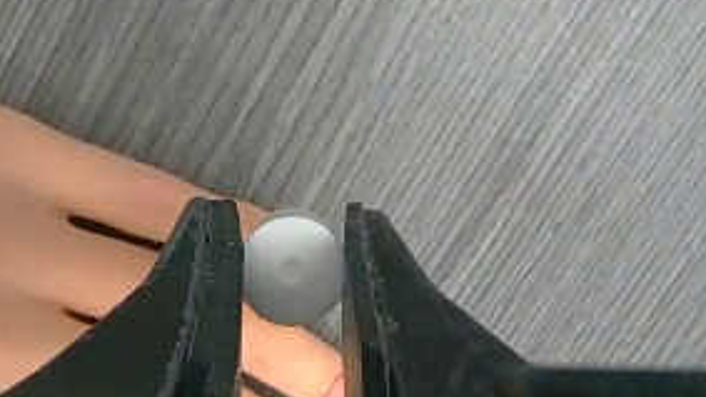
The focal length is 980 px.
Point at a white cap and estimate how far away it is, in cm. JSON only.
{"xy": [295, 253], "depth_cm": 12.4}
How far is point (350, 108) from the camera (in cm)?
19.9
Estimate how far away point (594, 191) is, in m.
0.205
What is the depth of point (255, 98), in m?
0.198
